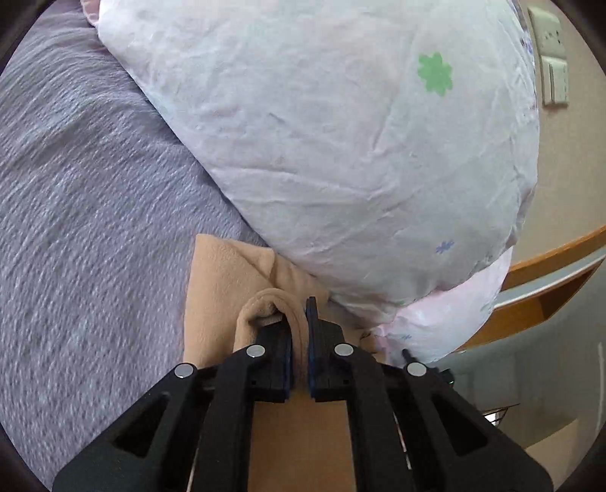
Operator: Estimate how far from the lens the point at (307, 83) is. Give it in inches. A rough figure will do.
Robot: about 4 inches
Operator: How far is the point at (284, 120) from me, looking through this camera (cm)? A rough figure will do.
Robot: about 11 centimetres
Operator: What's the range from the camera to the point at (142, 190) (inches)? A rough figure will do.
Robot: about 3 inches
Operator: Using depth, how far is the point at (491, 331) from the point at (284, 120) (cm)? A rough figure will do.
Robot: about 185 centimetres
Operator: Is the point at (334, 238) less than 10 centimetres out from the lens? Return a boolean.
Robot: false
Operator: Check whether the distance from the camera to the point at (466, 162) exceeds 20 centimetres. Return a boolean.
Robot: false
